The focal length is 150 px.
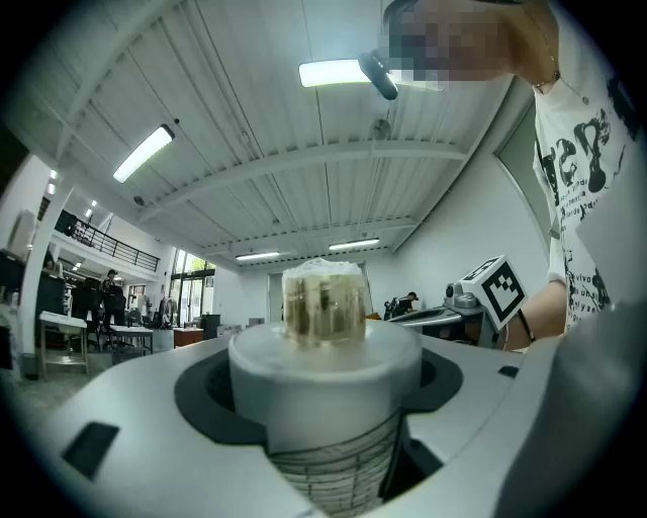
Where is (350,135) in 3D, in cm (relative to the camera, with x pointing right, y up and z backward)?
(33.6, 150.2, -157.3)

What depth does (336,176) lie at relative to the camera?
87.55 inches

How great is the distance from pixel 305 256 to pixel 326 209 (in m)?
2.677

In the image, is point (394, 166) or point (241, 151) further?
point (394, 166)

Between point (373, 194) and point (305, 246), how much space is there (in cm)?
255.4

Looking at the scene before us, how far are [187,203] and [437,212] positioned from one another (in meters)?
5.100

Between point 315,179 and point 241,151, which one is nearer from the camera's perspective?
point 241,151

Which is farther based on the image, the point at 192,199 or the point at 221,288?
the point at 221,288

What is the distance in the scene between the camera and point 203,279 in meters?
5.690

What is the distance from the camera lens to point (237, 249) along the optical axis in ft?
13.192

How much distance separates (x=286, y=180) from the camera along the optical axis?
7.159ft

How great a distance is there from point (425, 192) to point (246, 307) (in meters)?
6.481

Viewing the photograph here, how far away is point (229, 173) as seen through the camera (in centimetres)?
173.5

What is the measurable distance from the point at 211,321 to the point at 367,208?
5.988 metres

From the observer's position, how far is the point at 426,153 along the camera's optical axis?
158.2 centimetres

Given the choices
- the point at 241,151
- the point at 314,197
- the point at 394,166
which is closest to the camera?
the point at 241,151

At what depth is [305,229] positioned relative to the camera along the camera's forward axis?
363.9 centimetres

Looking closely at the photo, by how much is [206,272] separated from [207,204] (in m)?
4.789

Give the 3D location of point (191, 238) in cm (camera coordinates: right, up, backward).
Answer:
(-344.4, 50.4, -329.4)

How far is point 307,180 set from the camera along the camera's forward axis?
224.1cm

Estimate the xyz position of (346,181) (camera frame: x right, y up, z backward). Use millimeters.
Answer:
(383, 1243, -2345)

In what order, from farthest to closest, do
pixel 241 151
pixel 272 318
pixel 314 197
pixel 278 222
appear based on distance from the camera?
1. pixel 272 318
2. pixel 278 222
3. pixel 314 197
4. pixel 241 151

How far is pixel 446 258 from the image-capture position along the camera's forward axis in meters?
2.817
